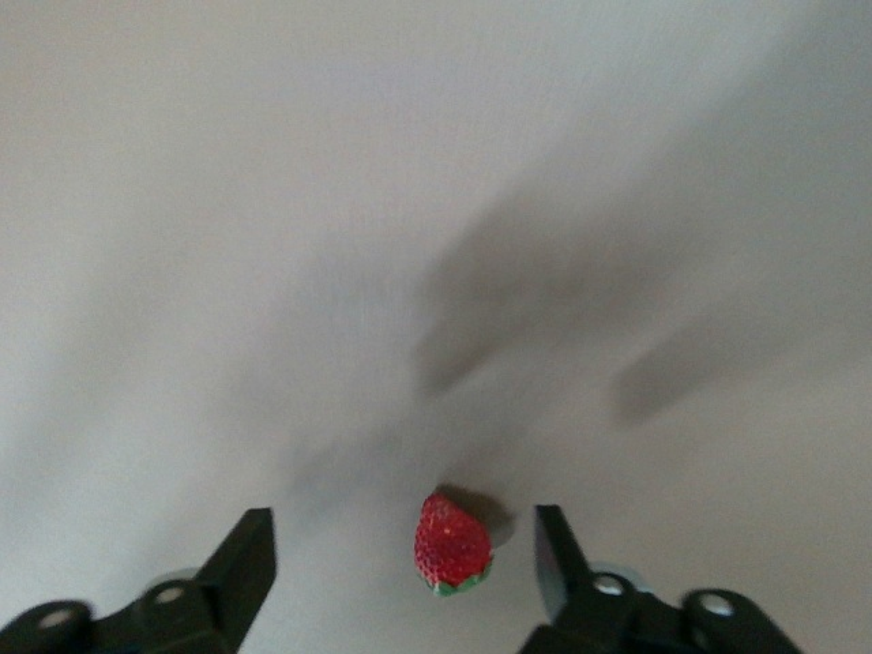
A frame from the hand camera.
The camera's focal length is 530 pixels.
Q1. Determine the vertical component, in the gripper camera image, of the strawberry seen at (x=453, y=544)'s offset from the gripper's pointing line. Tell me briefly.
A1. Just 2.7 cm down.

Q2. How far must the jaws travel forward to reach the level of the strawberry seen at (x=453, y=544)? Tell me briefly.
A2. The strawberry seen at (x=453, y=544): 3.4 cm.

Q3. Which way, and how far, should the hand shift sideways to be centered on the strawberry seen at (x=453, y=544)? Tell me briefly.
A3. That's 1.6 cm right.

